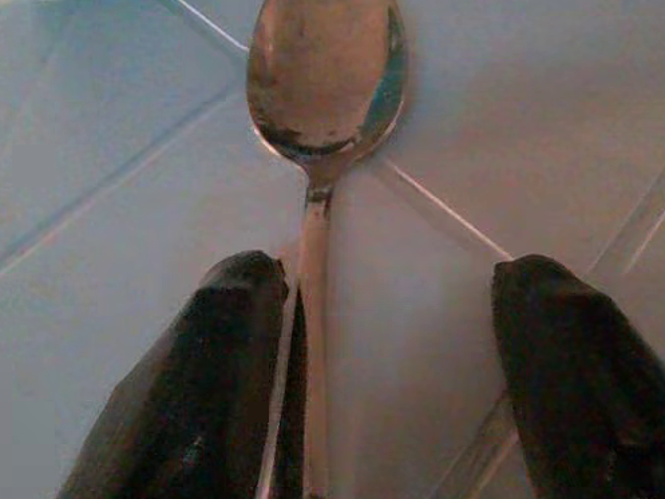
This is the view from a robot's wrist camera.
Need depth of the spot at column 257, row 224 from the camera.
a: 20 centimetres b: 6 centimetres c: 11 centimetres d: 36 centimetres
c
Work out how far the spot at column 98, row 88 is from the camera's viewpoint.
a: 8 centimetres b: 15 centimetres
b
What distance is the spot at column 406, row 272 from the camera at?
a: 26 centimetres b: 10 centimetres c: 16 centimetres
b
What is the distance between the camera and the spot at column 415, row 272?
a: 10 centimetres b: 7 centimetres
a
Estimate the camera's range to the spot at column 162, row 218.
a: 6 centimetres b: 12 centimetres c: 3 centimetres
b
